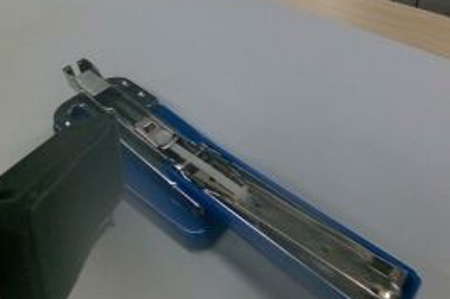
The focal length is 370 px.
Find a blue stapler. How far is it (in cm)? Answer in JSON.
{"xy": [203, 195], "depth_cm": 15.9}
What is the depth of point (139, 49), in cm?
29.8
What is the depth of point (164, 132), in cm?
18.6
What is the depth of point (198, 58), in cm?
28.7
